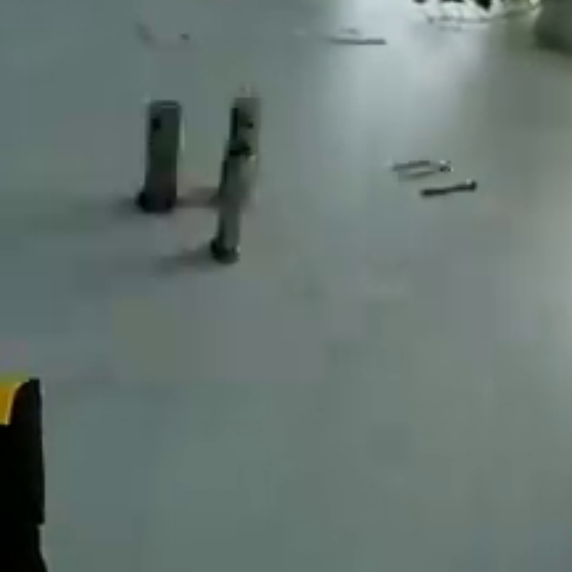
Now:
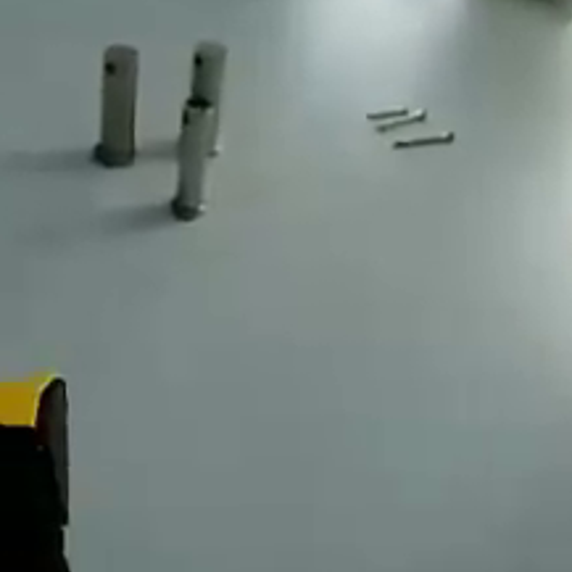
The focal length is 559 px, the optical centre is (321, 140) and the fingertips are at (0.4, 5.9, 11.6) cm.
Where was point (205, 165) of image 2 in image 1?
[242, 209]
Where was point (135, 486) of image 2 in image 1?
[159, 505]
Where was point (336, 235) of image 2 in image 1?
[365, 278]
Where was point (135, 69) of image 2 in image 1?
[178, 123]
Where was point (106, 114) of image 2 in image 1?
[150, 165]
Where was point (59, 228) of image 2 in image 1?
[101, 269]
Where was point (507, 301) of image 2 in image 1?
[530, 337]
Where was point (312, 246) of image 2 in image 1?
[343, 288]
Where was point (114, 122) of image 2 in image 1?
[157, 172]
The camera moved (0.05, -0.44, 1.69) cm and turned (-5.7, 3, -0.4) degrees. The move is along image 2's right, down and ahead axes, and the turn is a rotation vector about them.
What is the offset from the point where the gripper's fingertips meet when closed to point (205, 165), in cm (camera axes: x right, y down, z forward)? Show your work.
In image 1: (242, 209)
Lens distortion: too large to triangulate
Estimated depth: about 26.9 cm
Right of the camera = (x - centre x) * depth / focal length = (205 - 321) * 26.9 / 559 = -5.6 cm
Down from the camera = (y - centre y) * depth / focal length = (165 - 140) * 26.9 / 559 = 1.2 cm
Offset = (right, down, depth) - fingertips = (-5.6, 1.2, 26.9) - (0.4, 5.9, 11.6) = (-6.0, -4.7, 15.3) cm
Between the fingers? no
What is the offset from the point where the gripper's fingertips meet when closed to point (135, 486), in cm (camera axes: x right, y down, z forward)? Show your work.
In image 1: (159, 505)
Lens distortion: too large to triangulate
Estimated depth: about 15.9 cm
Right of the camera: about -6.4 cm
Down from the camera: about 12.0 cm
Offset = (right, down, depth) - fingertips = (-6.4, 12.0, 15.9) - (0.4, 5.9, 11.6) = (-6.8, 6.1, 4.3) cm
Between the fingers? no
